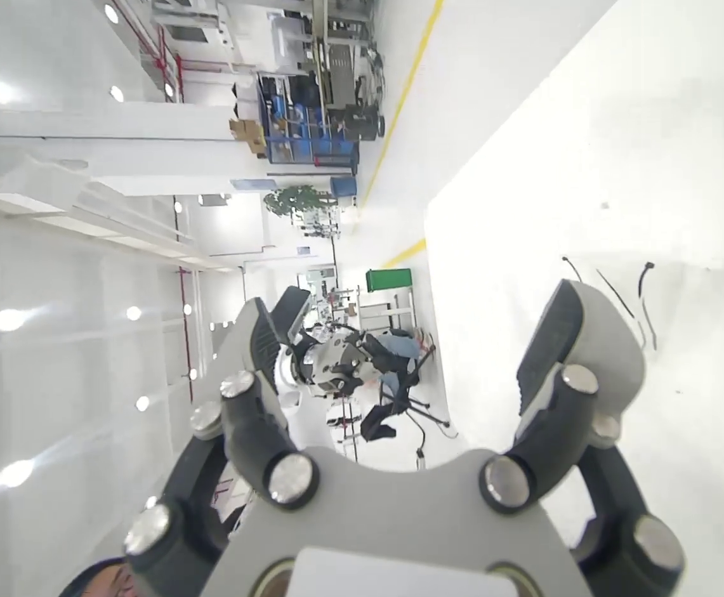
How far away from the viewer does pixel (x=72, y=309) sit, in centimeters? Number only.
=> 541.4
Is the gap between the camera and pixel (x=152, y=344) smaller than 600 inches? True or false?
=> true
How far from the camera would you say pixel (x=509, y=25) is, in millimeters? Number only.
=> 1199
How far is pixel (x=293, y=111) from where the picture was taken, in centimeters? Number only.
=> 484.6
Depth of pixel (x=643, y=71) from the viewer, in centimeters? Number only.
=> 21.0
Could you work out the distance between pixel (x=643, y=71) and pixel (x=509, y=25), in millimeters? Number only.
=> 1570
